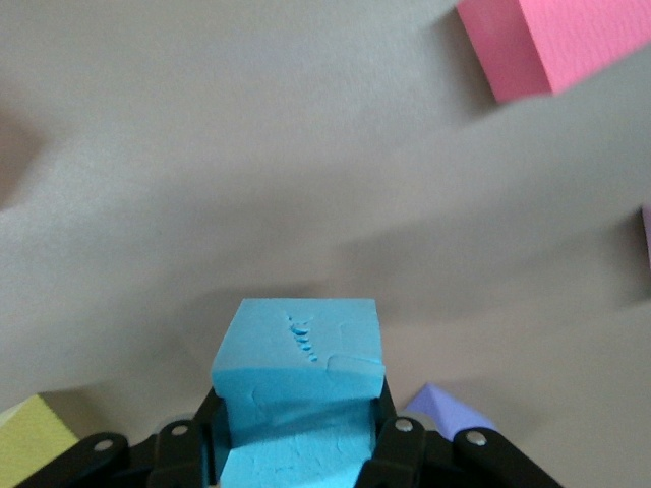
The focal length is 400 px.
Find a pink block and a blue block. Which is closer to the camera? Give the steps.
Pink block: pixel (536, 46), depth ≈ 17.0 cm
Blue block: pixel (299, 368), depth ≈ 12.6 cm
Depths: 12.6 < 17.0
Answer: blue block
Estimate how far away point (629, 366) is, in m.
0.28
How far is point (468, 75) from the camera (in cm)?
22.6
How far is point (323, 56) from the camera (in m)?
0.22
